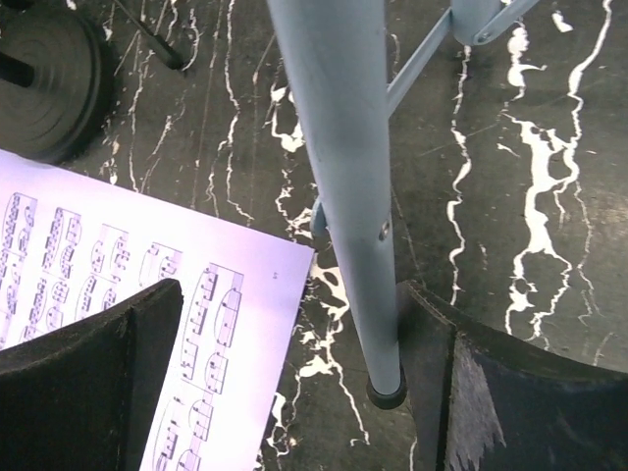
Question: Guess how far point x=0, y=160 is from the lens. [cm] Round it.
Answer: Roughly 33 cm.

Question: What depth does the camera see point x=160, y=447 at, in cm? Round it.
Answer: That's 27 cm.

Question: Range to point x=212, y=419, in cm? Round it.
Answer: Its depth is about 25 cm.

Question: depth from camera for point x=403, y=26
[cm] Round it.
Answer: About 23 cm.

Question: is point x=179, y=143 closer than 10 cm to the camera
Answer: no

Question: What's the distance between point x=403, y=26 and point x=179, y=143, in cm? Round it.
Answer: 15 cm or so.

